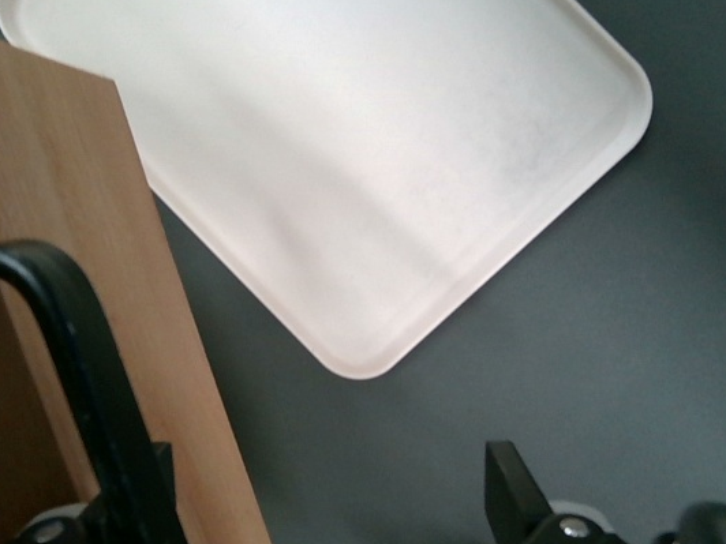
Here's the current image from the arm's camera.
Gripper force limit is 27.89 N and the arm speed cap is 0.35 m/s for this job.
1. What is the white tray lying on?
The white tray is lying on a dark grey surface.
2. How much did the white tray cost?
The photo can't show what the tray cost, so I can't tell.
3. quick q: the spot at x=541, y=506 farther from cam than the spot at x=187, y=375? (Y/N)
N.
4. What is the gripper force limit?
27.89 N
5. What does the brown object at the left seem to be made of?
It seems to be made of wood or a wood-look board.
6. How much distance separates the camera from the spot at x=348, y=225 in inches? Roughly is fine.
Approx. 14 in.
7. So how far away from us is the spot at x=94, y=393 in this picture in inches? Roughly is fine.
Approx. 4 in.
